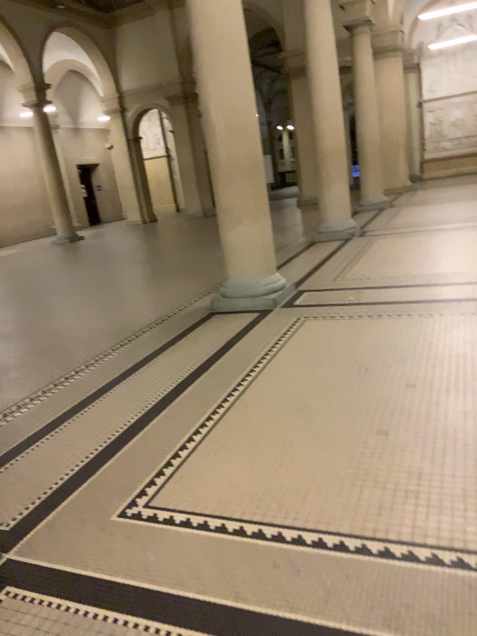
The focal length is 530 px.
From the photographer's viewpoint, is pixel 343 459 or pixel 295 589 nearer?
pixel 295 589

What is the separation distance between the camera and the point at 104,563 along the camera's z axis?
198 centimetres

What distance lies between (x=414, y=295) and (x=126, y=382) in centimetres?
264

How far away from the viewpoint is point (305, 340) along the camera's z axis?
13.3 feet

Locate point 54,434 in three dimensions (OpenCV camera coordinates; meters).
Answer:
(-1.07, 0.73, 3.11)

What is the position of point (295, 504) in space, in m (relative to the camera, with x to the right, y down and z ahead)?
(0.24, 0.79, 2.15)

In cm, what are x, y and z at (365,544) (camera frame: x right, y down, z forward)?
(45, 83, 188)

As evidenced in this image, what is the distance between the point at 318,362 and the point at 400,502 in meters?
1.58

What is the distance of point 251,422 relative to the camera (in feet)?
9.50

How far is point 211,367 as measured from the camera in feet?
12.5

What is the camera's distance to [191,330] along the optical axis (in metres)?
4.78

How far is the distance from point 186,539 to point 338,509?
604 millimetres

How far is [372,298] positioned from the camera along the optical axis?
486 cm

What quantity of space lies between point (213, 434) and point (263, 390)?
1.88 ft

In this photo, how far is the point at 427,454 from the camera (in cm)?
237

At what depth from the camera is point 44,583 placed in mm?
1925

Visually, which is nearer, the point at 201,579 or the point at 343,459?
the point at 201,579

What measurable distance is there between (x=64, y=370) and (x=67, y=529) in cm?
219

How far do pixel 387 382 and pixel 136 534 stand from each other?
172cm

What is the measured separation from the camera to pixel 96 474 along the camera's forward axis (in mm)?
2602
